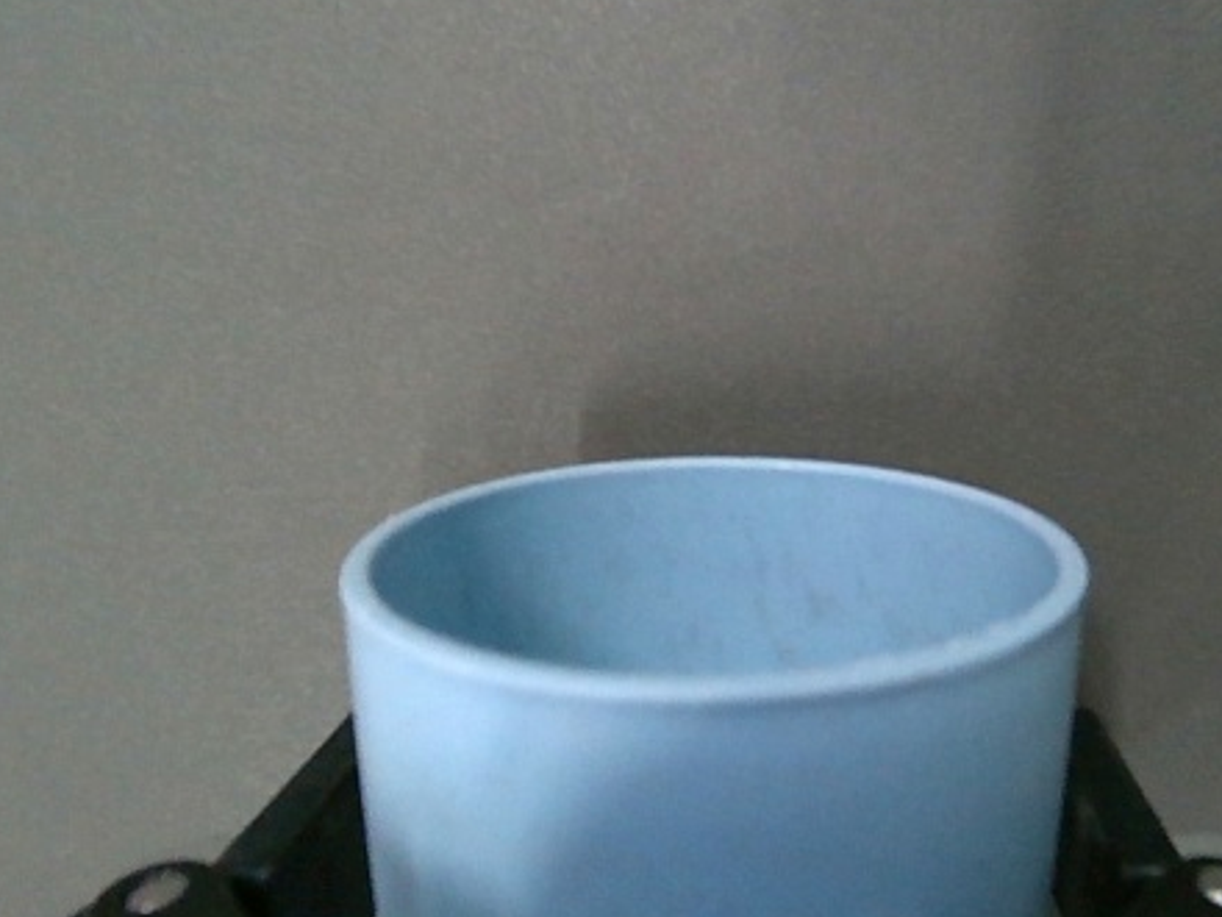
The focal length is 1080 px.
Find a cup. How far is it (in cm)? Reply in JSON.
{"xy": [715, 723], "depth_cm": 9.1}
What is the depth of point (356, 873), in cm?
13.2
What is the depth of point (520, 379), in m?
0.159
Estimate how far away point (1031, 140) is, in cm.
15.4
